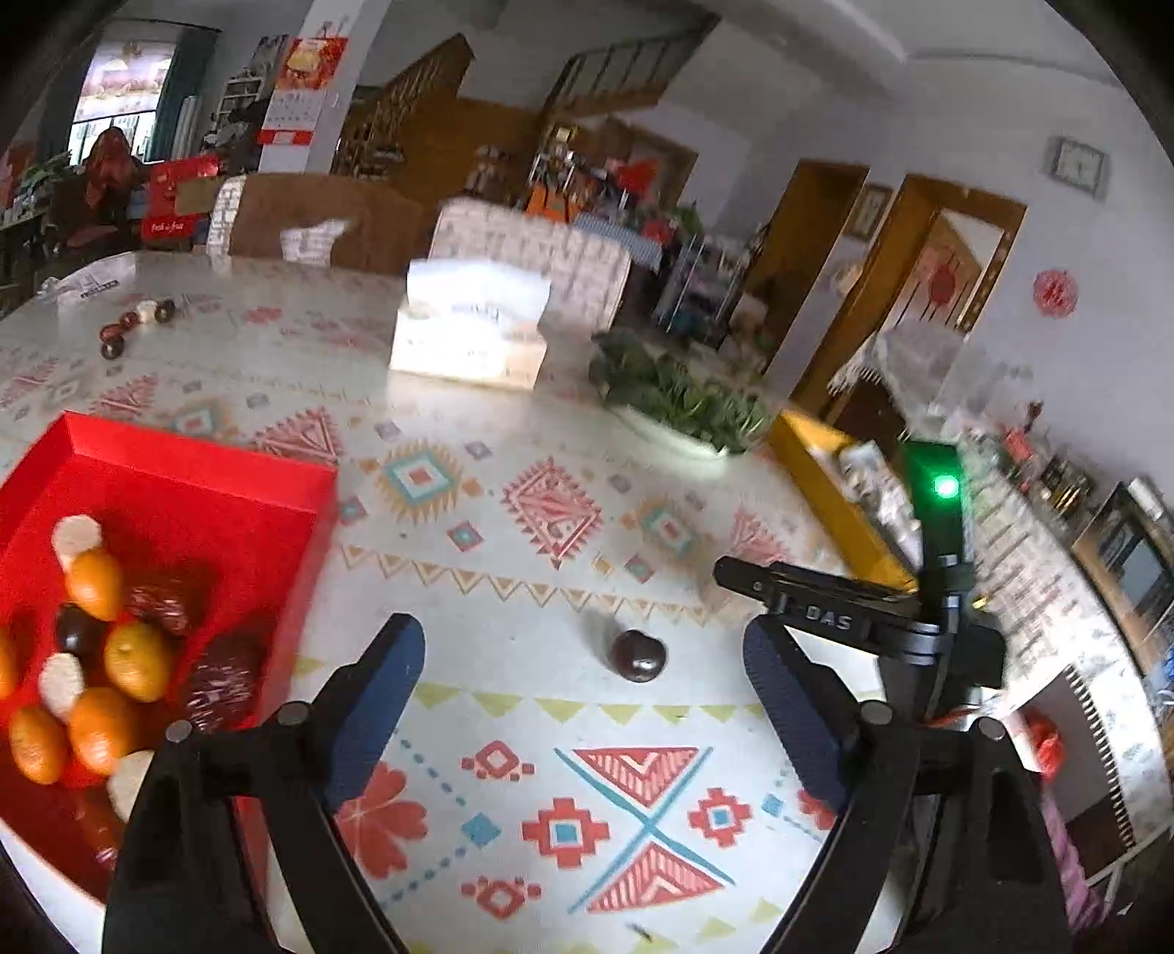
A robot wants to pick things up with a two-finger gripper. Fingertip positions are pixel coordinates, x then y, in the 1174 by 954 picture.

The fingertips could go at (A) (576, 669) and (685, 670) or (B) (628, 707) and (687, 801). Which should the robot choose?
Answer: A

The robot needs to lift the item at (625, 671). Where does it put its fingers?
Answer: [[630, 614], [631, 724]]

